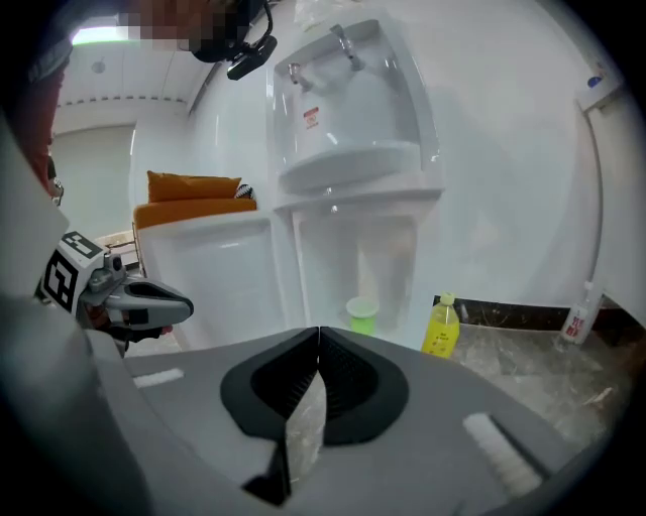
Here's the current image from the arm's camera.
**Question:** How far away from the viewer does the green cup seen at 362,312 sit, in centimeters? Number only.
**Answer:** 32.1

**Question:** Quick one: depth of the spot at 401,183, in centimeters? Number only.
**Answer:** 16.5

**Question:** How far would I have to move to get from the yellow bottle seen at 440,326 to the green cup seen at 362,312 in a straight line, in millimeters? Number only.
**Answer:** 170

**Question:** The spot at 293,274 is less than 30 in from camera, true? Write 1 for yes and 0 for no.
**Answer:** 1

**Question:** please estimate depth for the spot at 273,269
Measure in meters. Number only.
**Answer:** 0.331

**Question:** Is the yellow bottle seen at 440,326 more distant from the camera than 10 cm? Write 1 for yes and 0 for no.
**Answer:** 1

